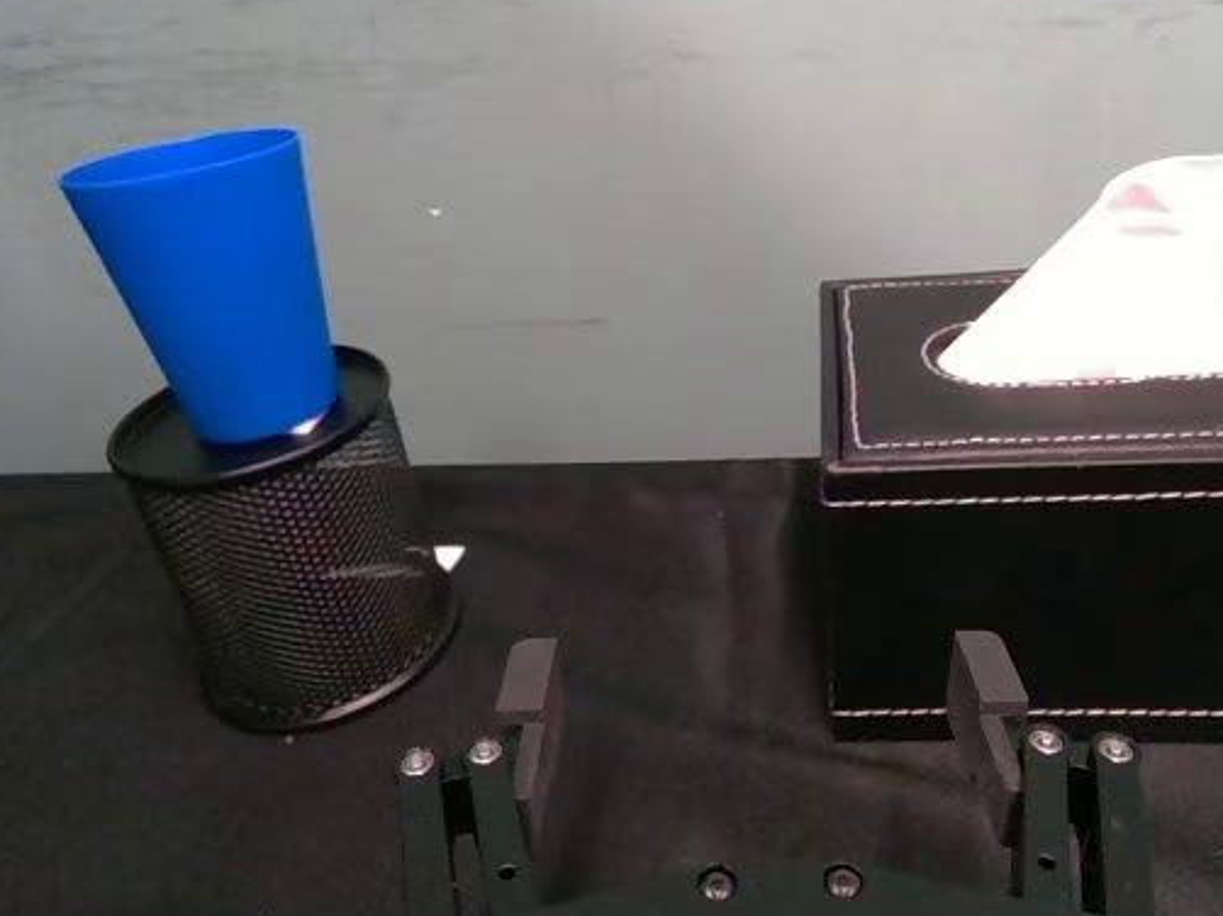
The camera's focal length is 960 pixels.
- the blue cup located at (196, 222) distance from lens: 247 millimeters
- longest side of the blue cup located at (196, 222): 94 millimeters
